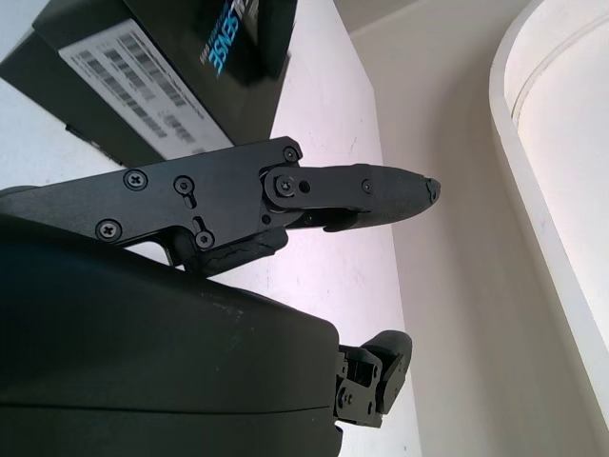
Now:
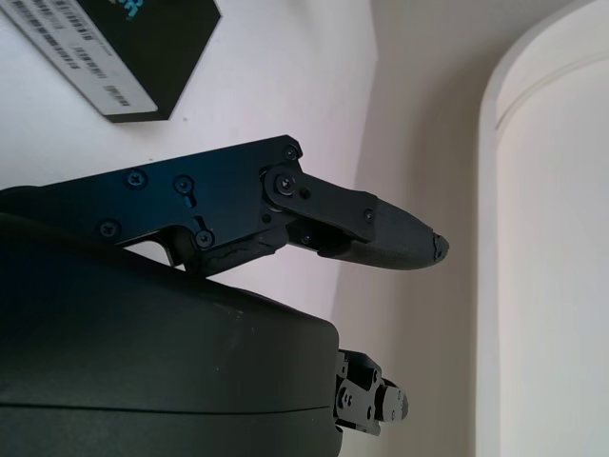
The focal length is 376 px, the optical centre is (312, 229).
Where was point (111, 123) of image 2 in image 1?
hidden
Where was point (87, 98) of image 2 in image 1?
hidden
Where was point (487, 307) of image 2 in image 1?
[572, 313]
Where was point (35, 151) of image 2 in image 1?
hidden
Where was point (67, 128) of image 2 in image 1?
hidden
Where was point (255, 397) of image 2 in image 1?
on the gripper
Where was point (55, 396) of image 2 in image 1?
on the gripper
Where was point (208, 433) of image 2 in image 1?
on the gripper
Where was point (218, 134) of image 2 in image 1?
hidden
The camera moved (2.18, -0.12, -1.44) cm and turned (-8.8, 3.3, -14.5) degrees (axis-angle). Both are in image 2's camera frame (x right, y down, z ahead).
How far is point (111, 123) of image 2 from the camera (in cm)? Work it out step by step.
Match in image 1: hidden, so can't triangulate
Depth by eye ≈ 21.7 cm
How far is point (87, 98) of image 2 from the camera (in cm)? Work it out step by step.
Match in image 1: hidden, so can't triangulate
Depth by eye ≈ 19.9 cm
